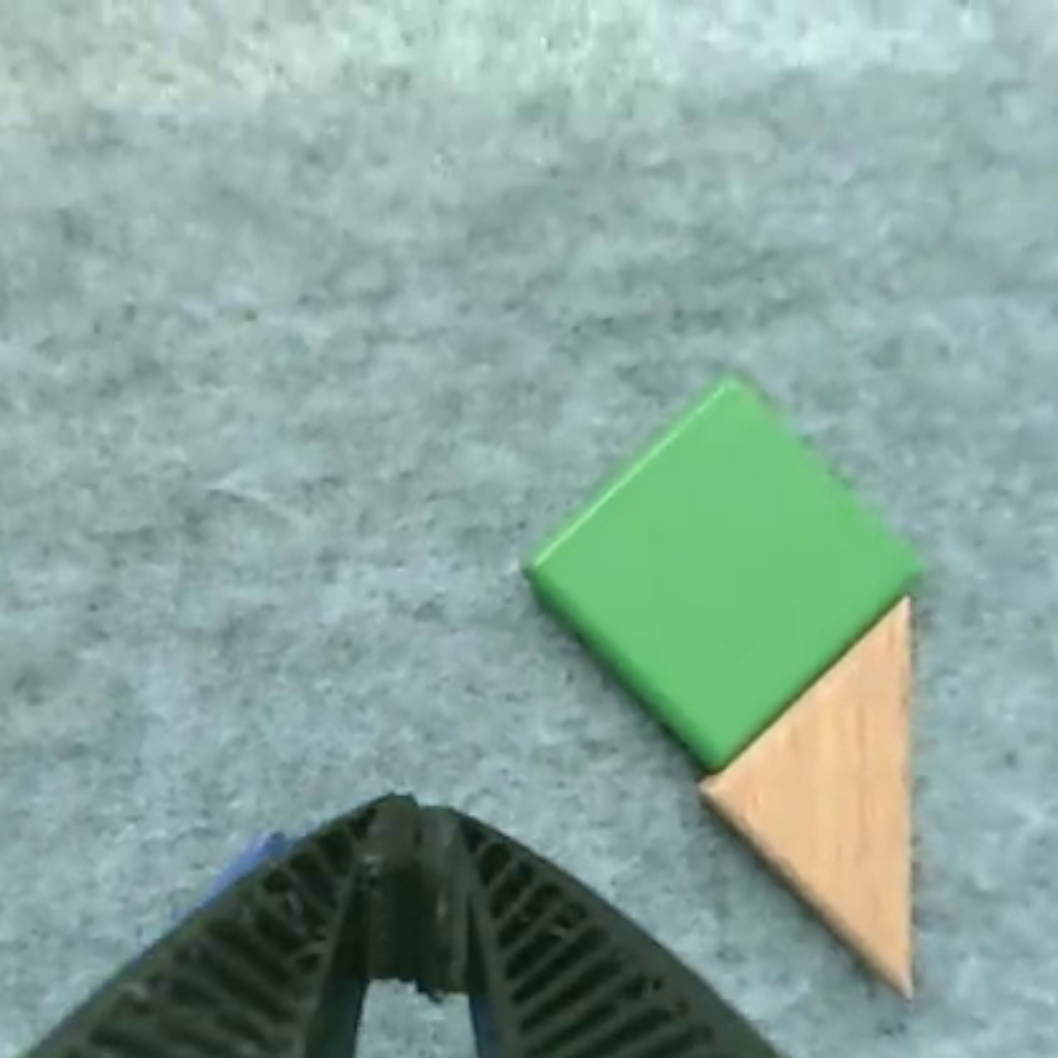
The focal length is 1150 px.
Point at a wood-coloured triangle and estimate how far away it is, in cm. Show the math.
Pixel: (842, 806)
Edges: (707, 798), (911, 796)
Size in the image = sqrt((911 - 707)^2 + (798 - 796)^2) = 204 px
Actual size: about 2.4 cm
Depth = focal length * actual size / size in the image = 1150 * 2.4 / 204 = 13.5 cm
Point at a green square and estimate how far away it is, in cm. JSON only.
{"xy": [725, 564], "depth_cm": 14.0}
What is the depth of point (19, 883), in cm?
14.4
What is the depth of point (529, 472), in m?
0.149
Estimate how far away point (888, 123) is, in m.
0.153
